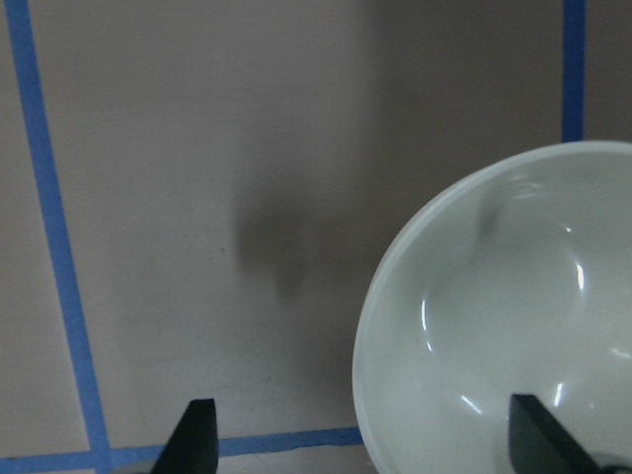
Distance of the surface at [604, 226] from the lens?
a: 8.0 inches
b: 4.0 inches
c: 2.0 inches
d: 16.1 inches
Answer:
a
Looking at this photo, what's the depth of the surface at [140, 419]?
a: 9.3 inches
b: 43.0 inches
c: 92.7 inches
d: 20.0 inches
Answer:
a
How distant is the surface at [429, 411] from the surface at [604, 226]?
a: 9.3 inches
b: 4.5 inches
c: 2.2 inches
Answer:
b
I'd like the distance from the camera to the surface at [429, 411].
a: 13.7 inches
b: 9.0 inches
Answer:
b
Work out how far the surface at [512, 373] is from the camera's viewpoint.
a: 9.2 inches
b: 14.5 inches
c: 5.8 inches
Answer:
a
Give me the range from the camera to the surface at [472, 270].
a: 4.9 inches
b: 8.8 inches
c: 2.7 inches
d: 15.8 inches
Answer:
b
